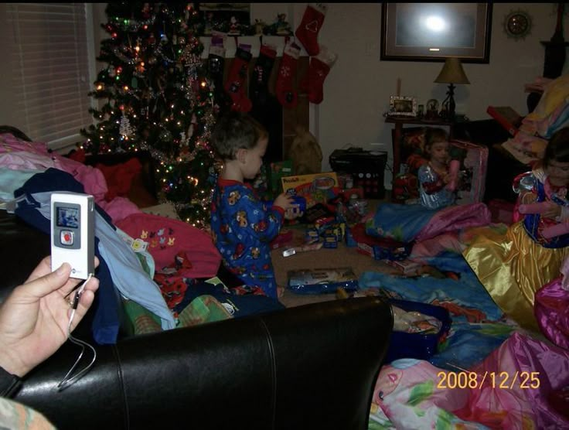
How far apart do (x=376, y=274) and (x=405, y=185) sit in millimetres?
1354

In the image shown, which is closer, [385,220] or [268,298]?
[268,298]

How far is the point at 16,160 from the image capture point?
2178mm

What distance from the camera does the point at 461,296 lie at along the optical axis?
3.20 metres

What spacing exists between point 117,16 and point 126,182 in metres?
1.26

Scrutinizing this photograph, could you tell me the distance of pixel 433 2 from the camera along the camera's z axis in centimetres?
514

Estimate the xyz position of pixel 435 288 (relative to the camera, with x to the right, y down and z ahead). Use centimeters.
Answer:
(81, 40, 327)

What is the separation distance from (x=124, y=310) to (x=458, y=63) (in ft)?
13.0

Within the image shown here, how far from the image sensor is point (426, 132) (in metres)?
4.54

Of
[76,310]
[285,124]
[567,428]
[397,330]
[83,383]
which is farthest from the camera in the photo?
[285,124]

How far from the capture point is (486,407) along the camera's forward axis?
2.09 metres

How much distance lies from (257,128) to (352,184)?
2651 mm

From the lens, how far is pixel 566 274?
2613mm

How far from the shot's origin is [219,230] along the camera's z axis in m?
2.79

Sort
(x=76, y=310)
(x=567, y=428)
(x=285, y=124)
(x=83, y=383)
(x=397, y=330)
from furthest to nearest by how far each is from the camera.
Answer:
1. (x=285, y=124)
2. (x=397, y=330)
3. (x=567, y=428)
4. (x=83, y=383)
5. (x=76, y=310)

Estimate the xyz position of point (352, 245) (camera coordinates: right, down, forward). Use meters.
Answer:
(0.46, 0.21, 4.20)

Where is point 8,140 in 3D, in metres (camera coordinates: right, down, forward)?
(-1.10, -0.30, 2.42)

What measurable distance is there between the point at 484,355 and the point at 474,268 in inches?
25.2

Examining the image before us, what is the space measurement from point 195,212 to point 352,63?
7.77 ft

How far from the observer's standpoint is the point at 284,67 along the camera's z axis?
17.7ft

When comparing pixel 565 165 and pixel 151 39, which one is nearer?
pixel 565 165

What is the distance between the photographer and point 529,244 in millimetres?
3027

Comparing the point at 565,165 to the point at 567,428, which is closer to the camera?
the point at 567,428
